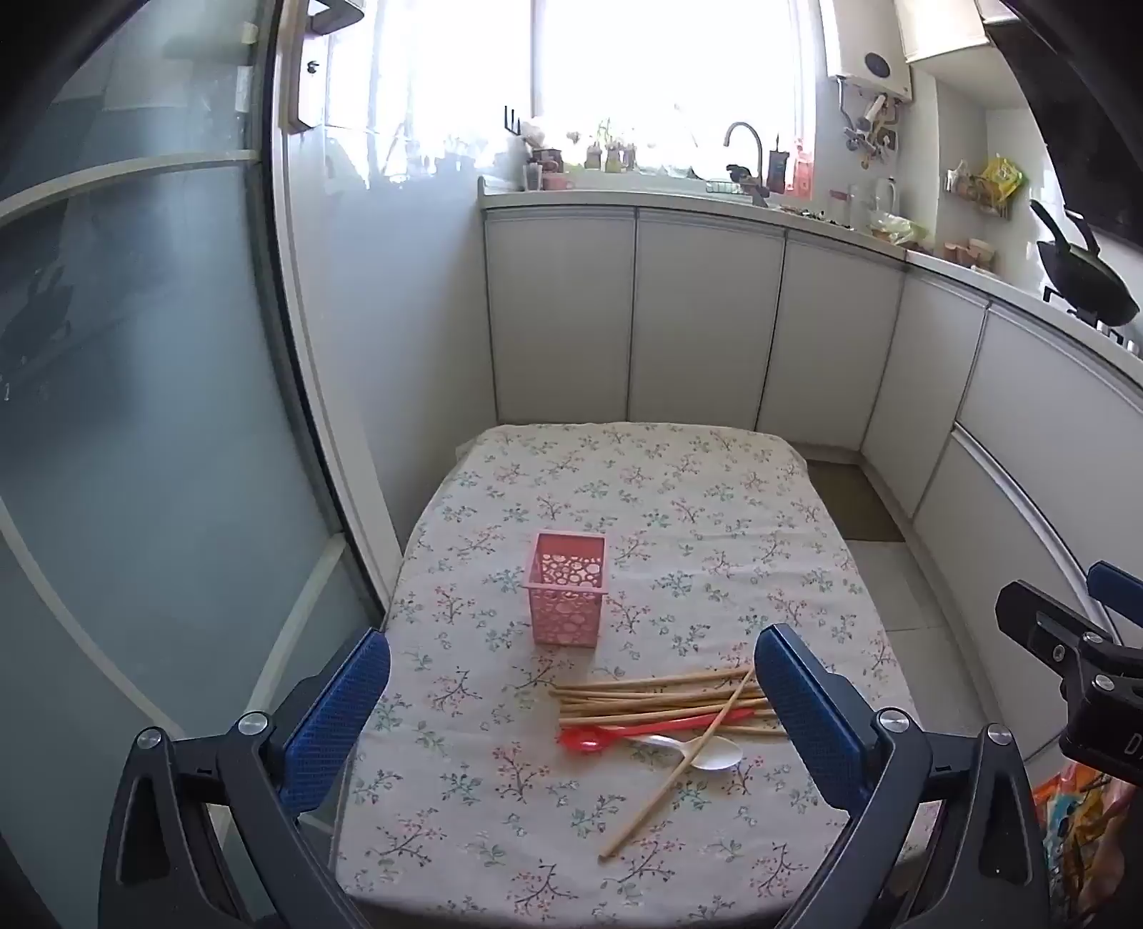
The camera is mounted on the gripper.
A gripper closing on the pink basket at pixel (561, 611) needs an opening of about seven centimetres.
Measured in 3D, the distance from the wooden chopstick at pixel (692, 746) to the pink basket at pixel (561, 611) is eighteen centimetres.
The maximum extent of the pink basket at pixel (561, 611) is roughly twelve centimetres.
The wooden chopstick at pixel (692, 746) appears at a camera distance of thirty-six centimetres.
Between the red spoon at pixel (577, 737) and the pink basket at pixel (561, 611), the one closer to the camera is the red spoon.
